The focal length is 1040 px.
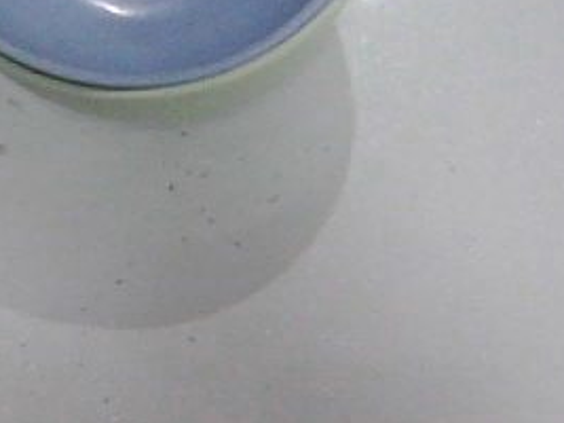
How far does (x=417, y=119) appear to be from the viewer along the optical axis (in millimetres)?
332

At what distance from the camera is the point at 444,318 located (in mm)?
310

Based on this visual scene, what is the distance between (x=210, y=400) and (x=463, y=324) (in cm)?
7.8

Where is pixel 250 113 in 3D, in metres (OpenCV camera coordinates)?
(-0.010, -0.031, 0.332)

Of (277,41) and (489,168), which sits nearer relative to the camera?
(277,41)

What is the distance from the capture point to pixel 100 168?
12.79 inches

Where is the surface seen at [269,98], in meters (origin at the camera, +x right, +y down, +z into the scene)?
(-0.004, -0.036, 0.334)

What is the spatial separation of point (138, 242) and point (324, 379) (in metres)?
0.071

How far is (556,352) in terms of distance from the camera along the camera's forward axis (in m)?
0.307

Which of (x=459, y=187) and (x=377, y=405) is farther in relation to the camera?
(x=459, y=187)

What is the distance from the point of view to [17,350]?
1.001 feet

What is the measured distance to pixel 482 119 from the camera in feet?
1.089

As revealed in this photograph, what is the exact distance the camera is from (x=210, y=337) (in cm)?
30.7

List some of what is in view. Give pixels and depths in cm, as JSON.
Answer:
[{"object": "green bowl", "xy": [155, 94], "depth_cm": 27.2}]

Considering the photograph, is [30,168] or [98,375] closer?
[98,375]

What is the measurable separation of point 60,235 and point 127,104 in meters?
0.061

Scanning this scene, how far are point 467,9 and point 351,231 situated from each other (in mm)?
85

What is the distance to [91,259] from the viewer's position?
1.033 feet
